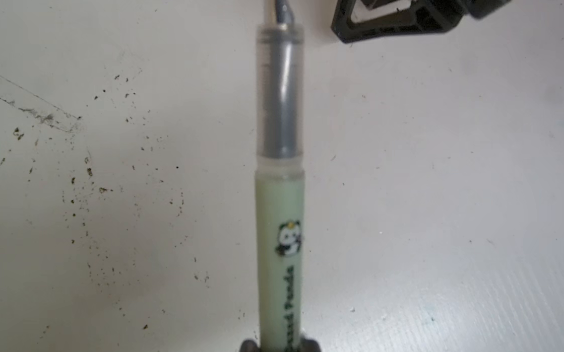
the pale green pen near x=282, y=207 depth estimate	0.079m
the surface at x=195, y=263 depth	0.208m
the surface at x=227, y=196 z distance from camera	0.217m
the surface at x=488, y=337 depth estimate	0.220m
